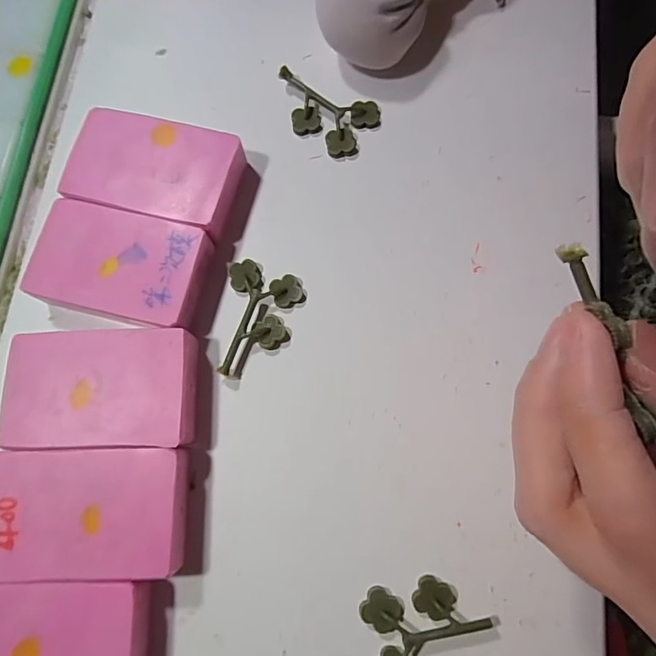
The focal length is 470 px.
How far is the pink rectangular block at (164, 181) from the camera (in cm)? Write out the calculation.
Edge pixels: (73, 144), (237, 190)
Actual span ≈ 7.6 cm
Span in pixels = √((237 - 73)² + (190 - 144)²) = 170 px
Distance = focal length × actual span / span in pixels = 470 × 7.6 / 170 = 21.0 cm
